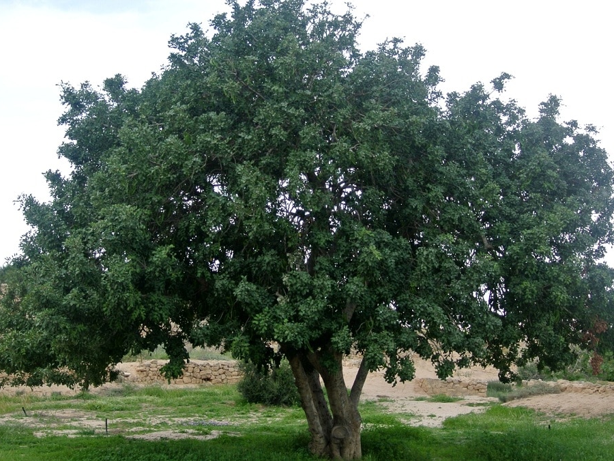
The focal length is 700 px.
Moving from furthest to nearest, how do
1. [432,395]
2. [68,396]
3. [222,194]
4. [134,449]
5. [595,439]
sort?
[432,395]
[68,396]
[595,439]
[134,449]
[222,194]

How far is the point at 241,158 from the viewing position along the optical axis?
1175 cm

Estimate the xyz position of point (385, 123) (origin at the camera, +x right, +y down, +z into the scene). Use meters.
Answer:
(1.31, -1.78, 11.70)

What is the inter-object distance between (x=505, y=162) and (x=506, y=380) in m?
4.44

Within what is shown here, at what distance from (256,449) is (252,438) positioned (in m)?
2.22

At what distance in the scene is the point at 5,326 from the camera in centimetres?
1355

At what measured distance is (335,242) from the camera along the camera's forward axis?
12.0 m

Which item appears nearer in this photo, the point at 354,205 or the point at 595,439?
the point at 354,205

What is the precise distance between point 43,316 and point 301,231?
4.37m

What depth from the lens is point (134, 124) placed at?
12.5 metres

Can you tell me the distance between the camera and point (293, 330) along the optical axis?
10483 millimetres

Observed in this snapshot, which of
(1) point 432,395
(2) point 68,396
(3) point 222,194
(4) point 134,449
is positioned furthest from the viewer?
(1) point 432,395

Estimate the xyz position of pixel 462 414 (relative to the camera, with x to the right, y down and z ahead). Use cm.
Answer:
(532, 631, 2406)

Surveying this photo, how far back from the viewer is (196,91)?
1226 cm

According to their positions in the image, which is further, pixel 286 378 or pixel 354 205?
pixel 286 378

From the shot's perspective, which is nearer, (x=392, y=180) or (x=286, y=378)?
(x=392, y=180)

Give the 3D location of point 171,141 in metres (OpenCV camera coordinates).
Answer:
(-2.13, -1.41, 11.03)

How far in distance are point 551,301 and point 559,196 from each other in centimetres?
236

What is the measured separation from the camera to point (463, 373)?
38.5m

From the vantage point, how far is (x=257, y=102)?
11901 mm

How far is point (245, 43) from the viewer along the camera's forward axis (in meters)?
12.6

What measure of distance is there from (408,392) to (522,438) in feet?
59.6

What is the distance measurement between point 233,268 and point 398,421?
11.0 m
